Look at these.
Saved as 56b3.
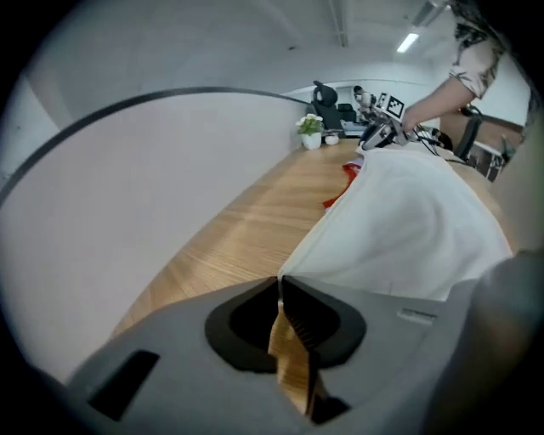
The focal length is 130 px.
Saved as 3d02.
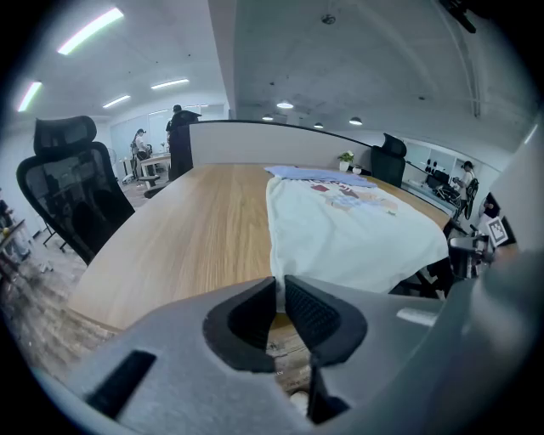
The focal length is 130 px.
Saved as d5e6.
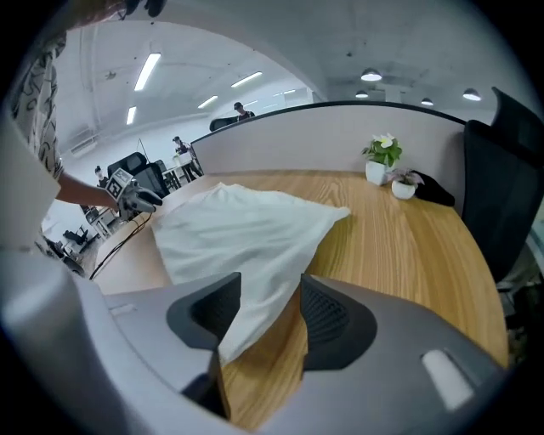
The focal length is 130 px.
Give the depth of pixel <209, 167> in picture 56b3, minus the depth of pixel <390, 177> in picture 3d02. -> -70.4 cm
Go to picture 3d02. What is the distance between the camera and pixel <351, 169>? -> 84.6 cm
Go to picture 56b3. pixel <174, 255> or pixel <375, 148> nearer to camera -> pixel <174, 255>
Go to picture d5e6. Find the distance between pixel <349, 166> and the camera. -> 41.9 cm
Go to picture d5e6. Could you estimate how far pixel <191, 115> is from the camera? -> 442.4 cm
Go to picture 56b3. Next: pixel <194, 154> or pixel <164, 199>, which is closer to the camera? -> pixel <164, 199>
